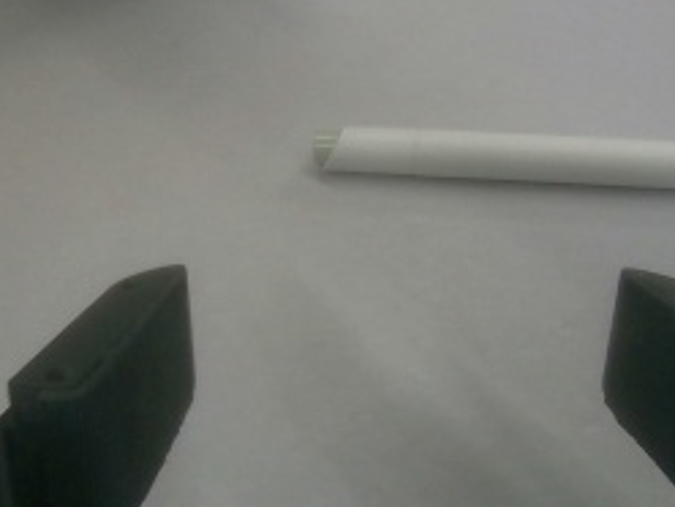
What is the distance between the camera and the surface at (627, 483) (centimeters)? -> about 12.0 centimeters
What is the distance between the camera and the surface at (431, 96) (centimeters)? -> about 18.6 centimeters
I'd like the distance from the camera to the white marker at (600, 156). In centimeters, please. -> about 15.4 centimeters
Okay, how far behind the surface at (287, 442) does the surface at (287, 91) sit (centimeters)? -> about 6.2 centimeters
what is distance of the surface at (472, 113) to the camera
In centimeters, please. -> about 18.1 centimeters
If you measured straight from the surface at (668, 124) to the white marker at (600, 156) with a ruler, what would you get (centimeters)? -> about 3.6 centimeters
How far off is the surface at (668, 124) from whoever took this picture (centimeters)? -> about 17.2 centimeters
